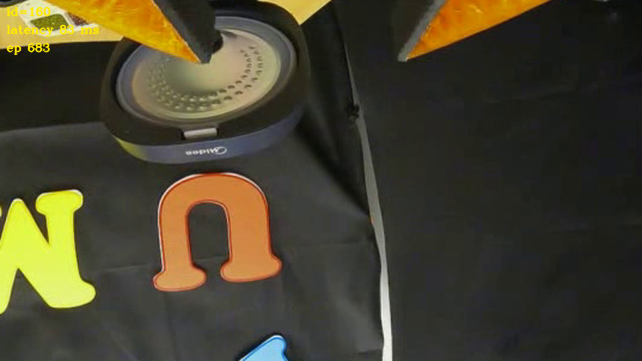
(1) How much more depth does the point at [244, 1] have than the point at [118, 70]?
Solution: 6.3 cm
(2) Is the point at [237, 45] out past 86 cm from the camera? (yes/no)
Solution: no
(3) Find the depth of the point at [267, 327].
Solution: 90.1 cm
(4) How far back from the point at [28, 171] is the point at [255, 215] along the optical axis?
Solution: 29.3 cm
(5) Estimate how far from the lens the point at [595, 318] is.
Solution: 58.2 cm
